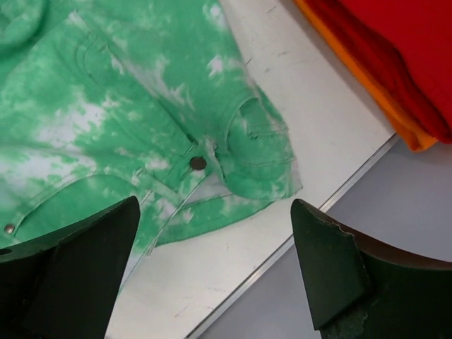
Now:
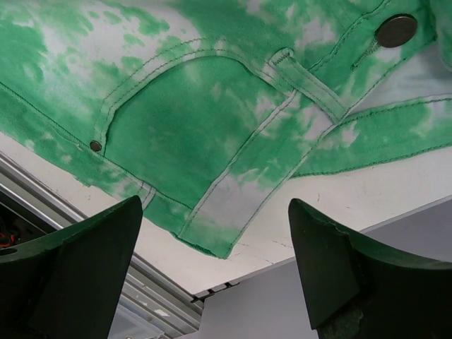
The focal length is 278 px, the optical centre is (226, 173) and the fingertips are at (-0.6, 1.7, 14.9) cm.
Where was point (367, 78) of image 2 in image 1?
[190, 184]
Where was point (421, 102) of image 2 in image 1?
[220, 197]
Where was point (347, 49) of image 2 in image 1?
[176, 171]
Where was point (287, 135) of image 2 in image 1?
[149, 216]
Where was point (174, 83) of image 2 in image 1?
[80, 188]
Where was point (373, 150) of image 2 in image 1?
[203, 224]
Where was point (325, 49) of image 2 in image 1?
[164, 171]
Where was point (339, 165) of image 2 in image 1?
[185, 234]
